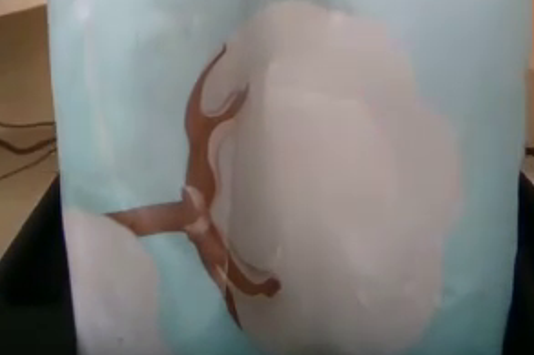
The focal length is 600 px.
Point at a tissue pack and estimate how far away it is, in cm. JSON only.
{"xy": [287, 130], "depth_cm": 7.4}
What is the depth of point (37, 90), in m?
0.650
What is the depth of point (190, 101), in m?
0.075
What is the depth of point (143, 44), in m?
0.074
